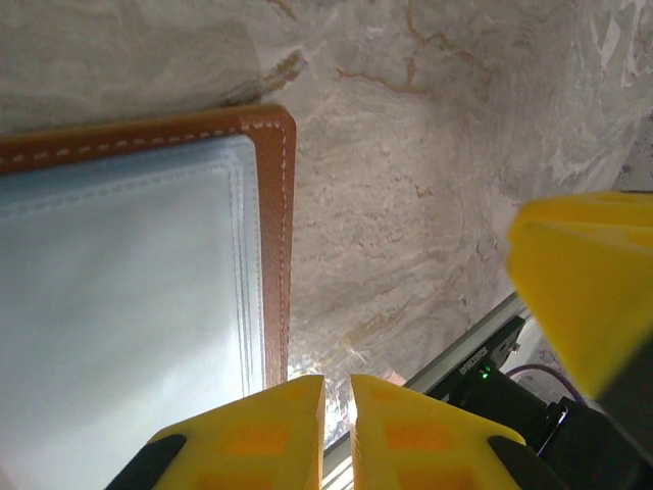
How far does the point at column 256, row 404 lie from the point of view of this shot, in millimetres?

Approximately 74 mm.

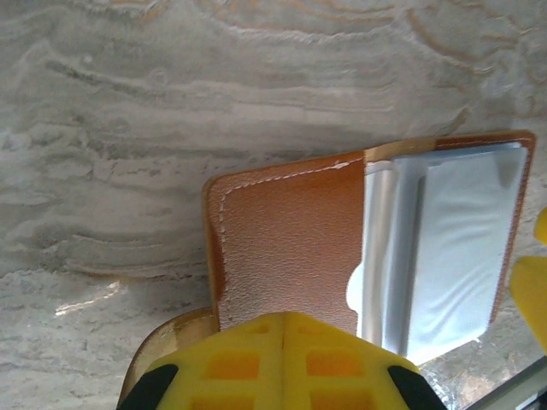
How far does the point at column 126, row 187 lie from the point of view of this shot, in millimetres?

Approximately 95 mm.

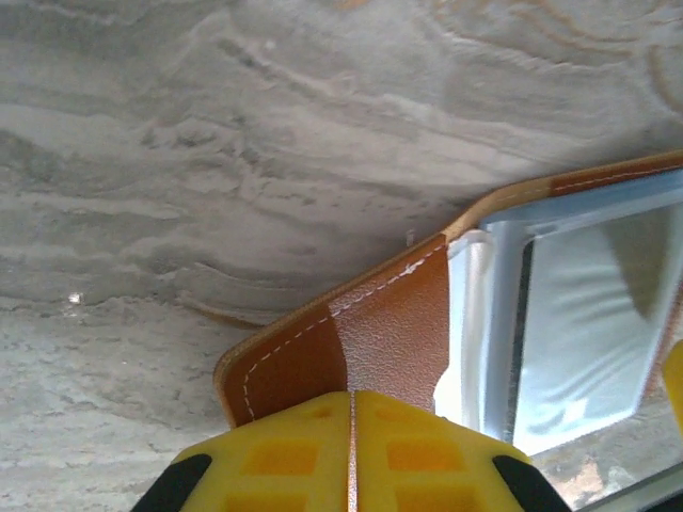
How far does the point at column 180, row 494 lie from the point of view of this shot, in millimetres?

Approximately 54 mm.

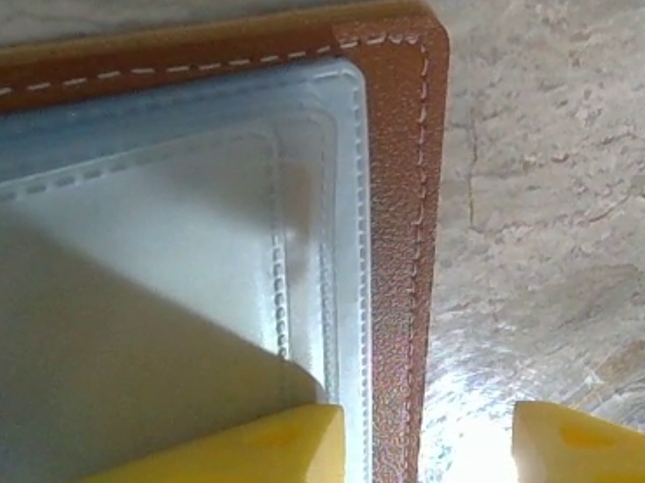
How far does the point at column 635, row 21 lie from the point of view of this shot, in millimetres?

Approximately 100 mm.

